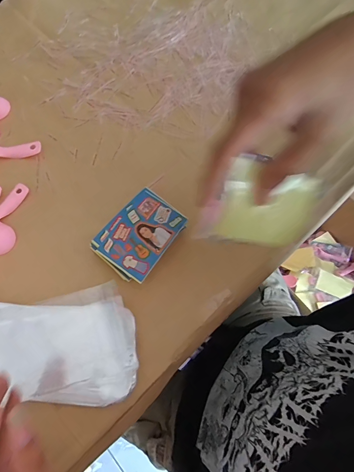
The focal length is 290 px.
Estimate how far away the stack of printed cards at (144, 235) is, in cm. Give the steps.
Endpoints: (164, 200), (112, 268)
True span ≈ 9.8 cm
Span in pixels = sqrt((164 - 112)^2 + (268 - 200)^2) = 86 px
Depth = focal length * true span / span in pixels = 290 * 9.8 / 86 = 33.0 cm
